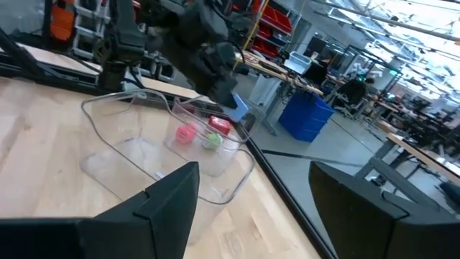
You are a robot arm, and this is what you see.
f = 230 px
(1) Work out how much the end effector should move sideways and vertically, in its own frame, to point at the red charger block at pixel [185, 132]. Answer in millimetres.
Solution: Shift 107 millimetres left and 120 millimetres down.
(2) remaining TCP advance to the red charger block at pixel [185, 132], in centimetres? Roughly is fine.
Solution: 36 centimetres.
